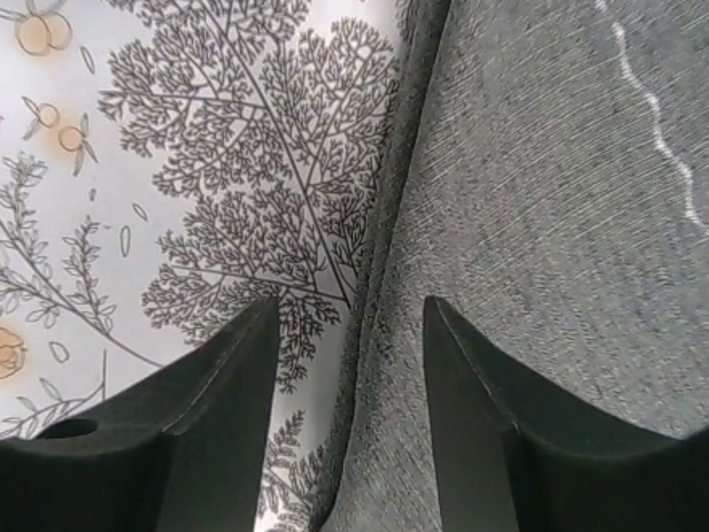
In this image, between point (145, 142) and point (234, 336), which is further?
point (145, 142)

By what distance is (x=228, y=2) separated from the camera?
0.580 ft

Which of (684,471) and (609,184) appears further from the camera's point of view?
(609,184)

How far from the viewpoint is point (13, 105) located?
6.98 inches

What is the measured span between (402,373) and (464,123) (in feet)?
0.25

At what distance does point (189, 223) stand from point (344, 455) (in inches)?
3.36

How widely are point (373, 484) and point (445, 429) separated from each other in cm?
9.9

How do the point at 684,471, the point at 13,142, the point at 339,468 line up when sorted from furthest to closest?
1. the point at 339,468
2. the point at 13,142
3. the point at 684,471

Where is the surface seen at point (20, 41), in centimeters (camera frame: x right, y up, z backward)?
(-9.5, 6.4, -17.5)

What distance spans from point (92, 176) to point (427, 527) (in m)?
0.15

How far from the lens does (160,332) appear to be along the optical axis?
7.53 inches

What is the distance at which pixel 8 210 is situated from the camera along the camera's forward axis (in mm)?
182

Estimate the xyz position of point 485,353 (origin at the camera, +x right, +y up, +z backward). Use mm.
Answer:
(22, -15, -107)

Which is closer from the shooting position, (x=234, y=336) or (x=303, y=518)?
(x=234, y=336)

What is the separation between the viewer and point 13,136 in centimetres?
17.9

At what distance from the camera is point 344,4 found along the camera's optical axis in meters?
0.18

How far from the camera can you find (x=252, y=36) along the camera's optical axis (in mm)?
179

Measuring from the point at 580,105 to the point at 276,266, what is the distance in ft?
0.34

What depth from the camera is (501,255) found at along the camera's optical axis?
19.4 cm

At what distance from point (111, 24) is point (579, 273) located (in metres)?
0.16

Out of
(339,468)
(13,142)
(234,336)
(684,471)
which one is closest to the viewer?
(684,471)

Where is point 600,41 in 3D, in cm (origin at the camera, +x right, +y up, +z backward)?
(7.3, 6.7, -18.4)

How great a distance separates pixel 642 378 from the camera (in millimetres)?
203
